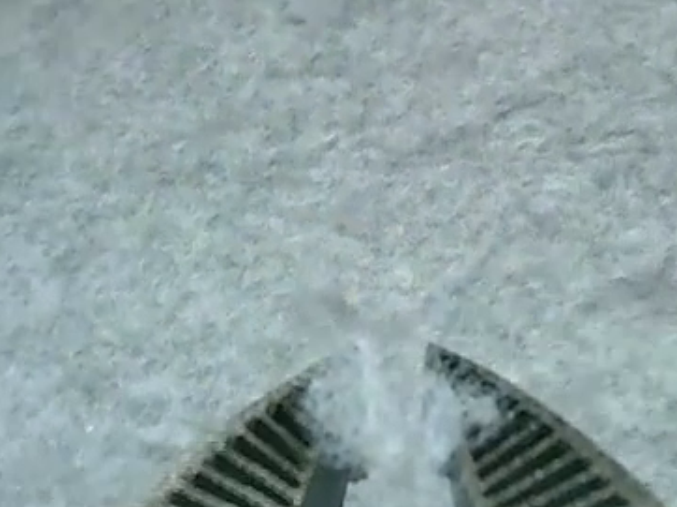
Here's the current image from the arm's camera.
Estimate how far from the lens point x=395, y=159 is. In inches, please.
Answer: 9.2 in
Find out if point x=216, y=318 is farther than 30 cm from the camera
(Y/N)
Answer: N
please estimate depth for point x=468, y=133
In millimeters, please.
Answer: 234 mm
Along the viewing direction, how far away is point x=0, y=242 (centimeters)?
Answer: 24.8 cm
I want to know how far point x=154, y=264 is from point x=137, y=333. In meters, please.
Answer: 0.020 m
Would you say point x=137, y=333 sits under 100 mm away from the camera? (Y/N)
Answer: N
